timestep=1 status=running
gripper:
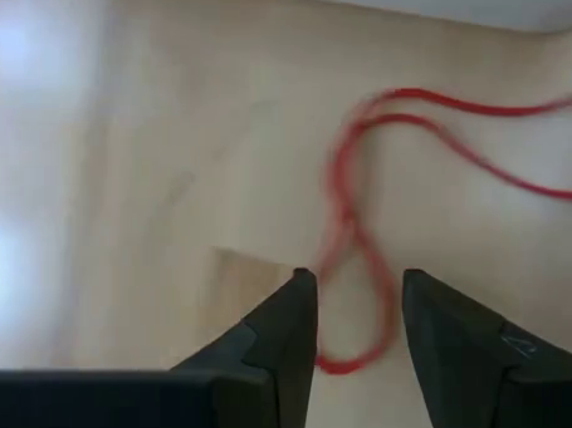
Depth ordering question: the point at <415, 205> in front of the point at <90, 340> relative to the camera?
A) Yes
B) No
A)
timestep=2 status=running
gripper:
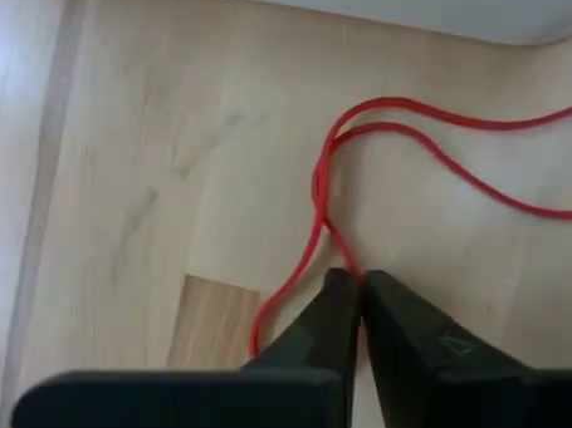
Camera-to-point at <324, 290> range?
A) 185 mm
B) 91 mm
B)
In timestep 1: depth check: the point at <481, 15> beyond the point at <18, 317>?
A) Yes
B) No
B)
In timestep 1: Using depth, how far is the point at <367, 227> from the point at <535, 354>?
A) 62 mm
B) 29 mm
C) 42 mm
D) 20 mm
A)
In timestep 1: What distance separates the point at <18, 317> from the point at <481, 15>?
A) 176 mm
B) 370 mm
A)
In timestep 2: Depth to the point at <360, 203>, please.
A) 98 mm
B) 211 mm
A)
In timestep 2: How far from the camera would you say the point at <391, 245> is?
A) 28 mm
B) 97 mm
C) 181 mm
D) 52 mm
B)
